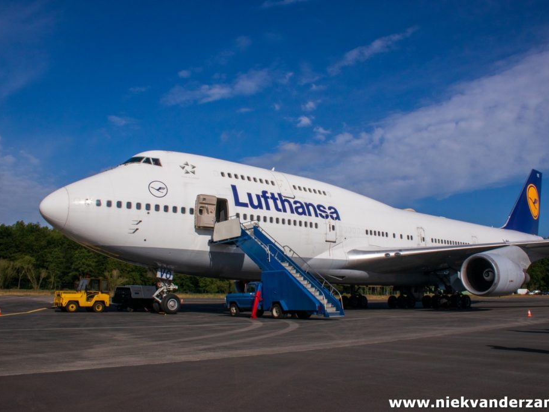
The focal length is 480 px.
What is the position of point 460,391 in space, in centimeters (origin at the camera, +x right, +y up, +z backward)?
(194, -194, -497)

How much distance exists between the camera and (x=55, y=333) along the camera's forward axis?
10.6 metres

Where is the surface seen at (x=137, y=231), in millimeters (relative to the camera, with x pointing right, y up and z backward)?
(-4374, -828, -15460)

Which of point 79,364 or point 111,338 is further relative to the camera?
point 111,338

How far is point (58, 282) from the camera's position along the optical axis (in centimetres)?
7518

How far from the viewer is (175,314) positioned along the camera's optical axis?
660 inches

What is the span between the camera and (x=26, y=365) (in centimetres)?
665

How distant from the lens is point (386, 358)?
730cm

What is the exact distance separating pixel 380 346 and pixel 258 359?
270cm

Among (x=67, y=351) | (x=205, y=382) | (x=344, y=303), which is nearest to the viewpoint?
(x=205, y=382)

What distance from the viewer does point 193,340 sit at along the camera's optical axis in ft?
31.5

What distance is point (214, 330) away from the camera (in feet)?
37.9

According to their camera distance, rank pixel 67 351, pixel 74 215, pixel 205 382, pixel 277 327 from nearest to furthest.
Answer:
pixel 205 382, pixel 67 351, pixel 277 327, pixel 74 215

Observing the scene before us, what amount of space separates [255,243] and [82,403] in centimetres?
1202

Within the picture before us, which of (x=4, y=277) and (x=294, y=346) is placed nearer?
(x=294, y=346)

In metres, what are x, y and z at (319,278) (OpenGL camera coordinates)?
(1.98, -3.21, -21.27)

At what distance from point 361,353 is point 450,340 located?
2.96 meters

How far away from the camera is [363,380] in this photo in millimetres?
5564

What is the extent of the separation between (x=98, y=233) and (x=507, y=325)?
12421 millimetres

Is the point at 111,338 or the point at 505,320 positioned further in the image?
the point at 505,320

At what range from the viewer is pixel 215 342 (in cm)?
924

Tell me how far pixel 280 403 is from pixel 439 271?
858 inches

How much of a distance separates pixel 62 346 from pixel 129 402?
463 cm
